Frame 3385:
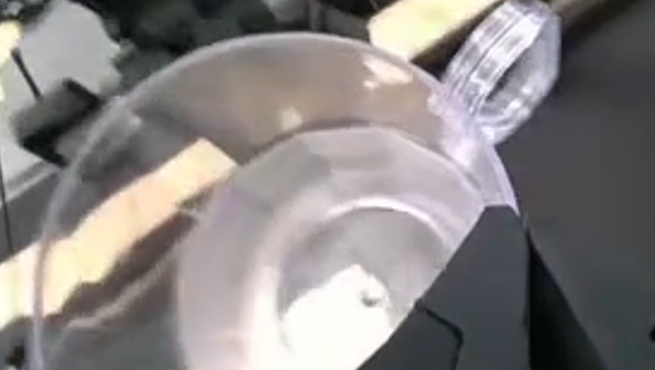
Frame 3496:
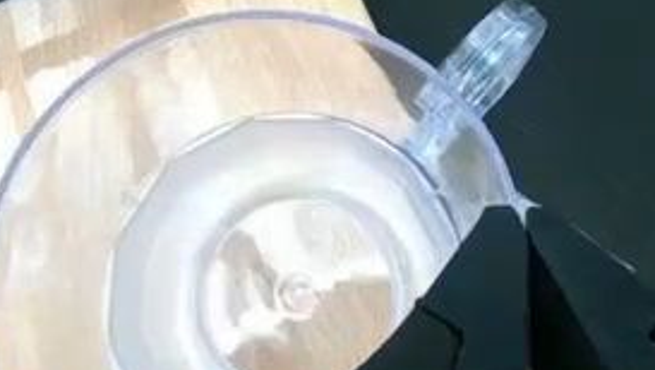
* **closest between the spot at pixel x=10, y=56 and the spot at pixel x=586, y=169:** the spot at pixel x=10, y=56
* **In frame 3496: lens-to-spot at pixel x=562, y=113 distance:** 34.9 cm
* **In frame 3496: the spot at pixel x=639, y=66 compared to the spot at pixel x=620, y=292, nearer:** the spot at pixel x=620, y=292
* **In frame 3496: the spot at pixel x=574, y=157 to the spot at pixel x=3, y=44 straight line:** 23.0 cm
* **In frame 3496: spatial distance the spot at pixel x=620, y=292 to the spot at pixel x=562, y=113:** 28.8 cm
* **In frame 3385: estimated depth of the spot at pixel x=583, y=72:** 57.8 cm
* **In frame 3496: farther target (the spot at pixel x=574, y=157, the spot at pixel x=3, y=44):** the spot at pixel x=574, y=157
